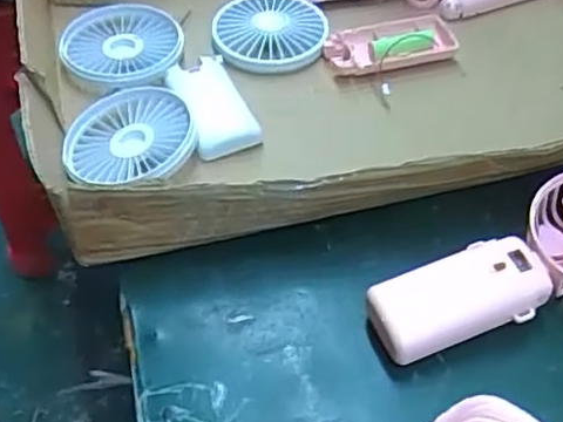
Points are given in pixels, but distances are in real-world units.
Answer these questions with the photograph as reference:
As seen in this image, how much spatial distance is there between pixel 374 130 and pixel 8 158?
899mm

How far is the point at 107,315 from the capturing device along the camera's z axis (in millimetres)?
1238

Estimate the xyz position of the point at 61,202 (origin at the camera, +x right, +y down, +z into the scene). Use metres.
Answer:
(-0.118, -0.004, 0.387)

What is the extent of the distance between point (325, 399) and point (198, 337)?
0.254ft

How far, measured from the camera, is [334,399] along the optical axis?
359 millimetres

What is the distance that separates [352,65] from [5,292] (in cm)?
97.7

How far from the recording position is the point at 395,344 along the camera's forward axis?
0.36 meters

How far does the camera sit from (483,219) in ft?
1.45

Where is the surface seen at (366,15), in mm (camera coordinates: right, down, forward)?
(67, -153, 568)

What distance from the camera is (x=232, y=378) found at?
369 millimetres

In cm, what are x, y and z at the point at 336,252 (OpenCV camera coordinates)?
(3.3, 2.5, 41.9)

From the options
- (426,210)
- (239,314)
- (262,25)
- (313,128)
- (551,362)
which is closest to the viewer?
(551,362)

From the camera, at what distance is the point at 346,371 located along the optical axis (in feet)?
1.21

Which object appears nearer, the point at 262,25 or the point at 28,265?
the point at 262,25

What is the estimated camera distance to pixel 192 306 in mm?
399

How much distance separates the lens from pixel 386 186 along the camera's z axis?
1.322 ft

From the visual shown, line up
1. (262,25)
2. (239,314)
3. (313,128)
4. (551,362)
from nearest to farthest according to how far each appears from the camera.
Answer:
(551,362) < (239,314) < (313,128) < (262,25)

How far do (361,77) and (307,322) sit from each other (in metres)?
0.21

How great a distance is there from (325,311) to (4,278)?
40.87 inches

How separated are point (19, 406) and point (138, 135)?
0.84 m

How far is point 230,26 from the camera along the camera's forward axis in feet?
1.81

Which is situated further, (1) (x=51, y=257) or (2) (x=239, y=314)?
(1) (x=51, y=257)

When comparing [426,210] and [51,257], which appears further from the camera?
[51,257]
